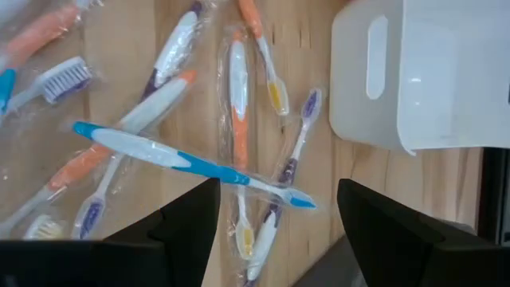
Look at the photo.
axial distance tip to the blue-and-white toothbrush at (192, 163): 0.06 m.
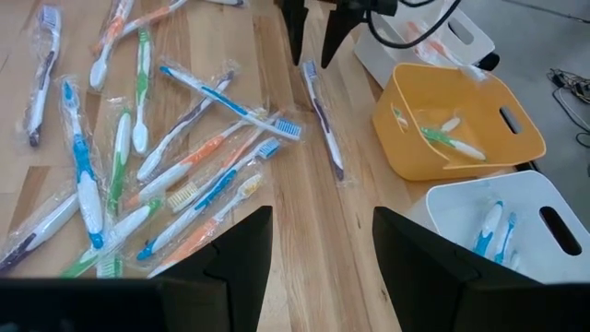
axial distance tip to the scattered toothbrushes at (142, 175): 0.16 m.
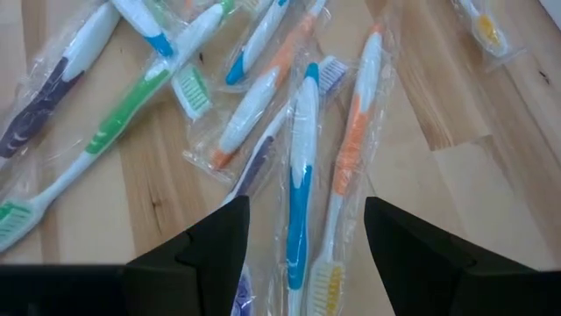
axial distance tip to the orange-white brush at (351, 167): 0.05 m.
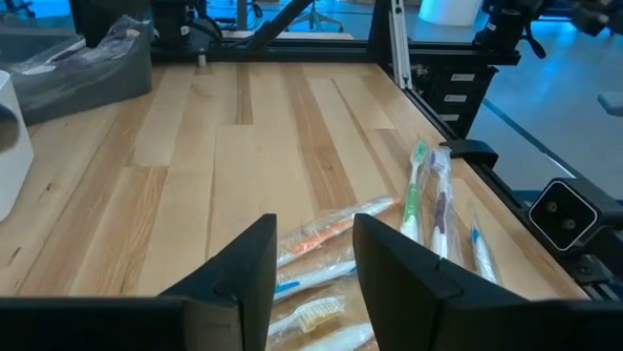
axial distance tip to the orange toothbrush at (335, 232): 0.15 m.
